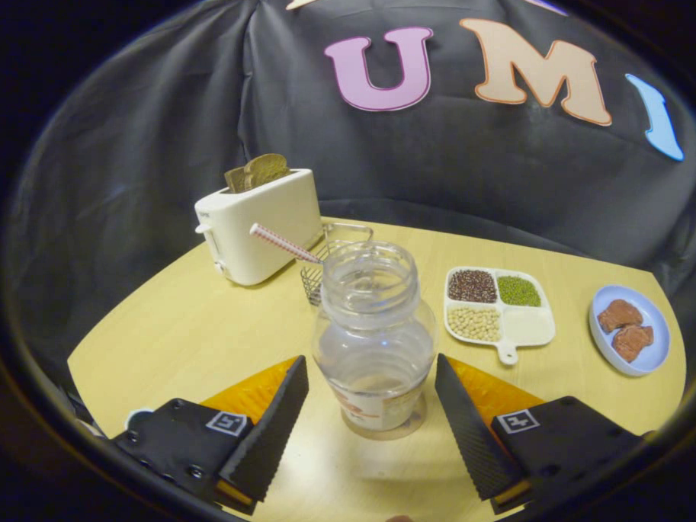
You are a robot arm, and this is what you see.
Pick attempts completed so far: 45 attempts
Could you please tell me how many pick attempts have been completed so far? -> So far, 45 pick attempts have been completed.
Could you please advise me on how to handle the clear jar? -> Please grip it gently around its sides and keep it upright, as it may be fragile.
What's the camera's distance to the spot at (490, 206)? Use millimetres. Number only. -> 560
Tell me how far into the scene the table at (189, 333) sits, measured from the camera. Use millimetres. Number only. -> 319
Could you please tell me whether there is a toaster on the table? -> Yes, there is a white toaster on the table.
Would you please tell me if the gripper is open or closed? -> The gripper is open.
